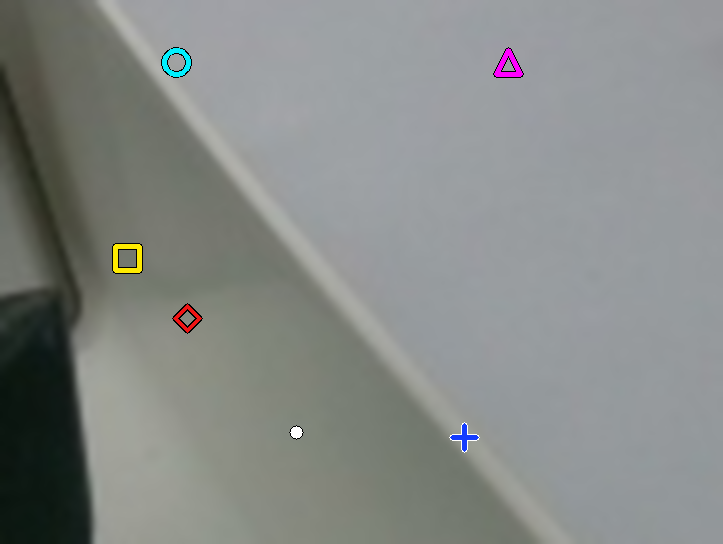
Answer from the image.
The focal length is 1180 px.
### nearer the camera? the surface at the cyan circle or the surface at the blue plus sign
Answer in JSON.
{"answer": "surface at the blue plus sign"}

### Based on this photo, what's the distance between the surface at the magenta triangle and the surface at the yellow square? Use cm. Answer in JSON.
{"answer_cm": 17}

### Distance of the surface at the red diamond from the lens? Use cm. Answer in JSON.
{"answer_cm": 22}

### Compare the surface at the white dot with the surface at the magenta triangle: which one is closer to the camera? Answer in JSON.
{"answer": "surface at the white dot"}

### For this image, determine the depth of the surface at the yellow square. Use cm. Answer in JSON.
{"answer_cm": 24}

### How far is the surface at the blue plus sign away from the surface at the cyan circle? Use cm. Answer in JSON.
{"answer_cm": 25}

